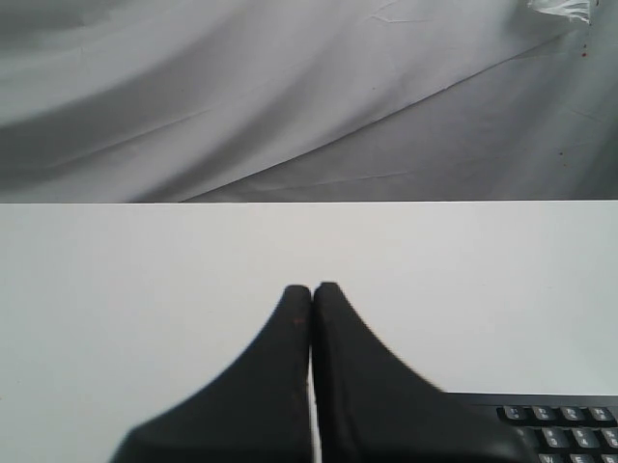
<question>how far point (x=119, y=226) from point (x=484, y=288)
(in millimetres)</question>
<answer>Approximately 413 mm.</answer>
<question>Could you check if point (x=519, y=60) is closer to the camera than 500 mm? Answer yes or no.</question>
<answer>no</answer>
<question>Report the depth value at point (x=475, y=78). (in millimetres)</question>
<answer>That's 1075 mm.</answer>
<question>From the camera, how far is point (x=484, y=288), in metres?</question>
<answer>Depth: 0.455 m.</answer>
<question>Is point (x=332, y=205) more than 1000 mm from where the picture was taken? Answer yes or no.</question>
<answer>no</answer>
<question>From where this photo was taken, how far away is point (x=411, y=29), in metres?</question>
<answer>That's 1.036 m.</answer>
